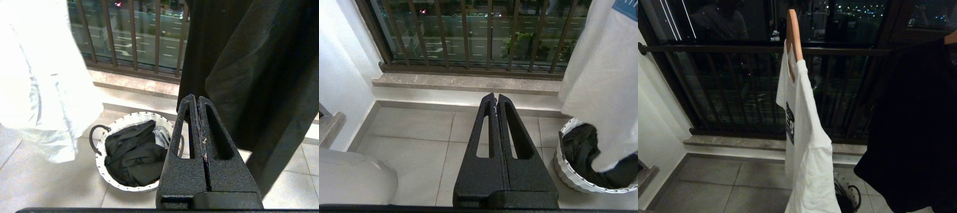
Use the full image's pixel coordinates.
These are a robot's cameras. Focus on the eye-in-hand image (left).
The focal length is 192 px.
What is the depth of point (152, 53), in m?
1.091
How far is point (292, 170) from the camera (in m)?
1.177
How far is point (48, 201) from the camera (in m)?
0.972
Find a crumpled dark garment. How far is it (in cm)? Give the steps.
Position in the image: (132, 157)
Edges: (107, 168), (161, 146)
Size in the image = √((161 − 107)² + (168 − 146)²) = 58 px
True size ≈ 25.4 cm
Depth = focal length × true size / size in the image = 192 × 25.4 / 58 = 84.1 cm
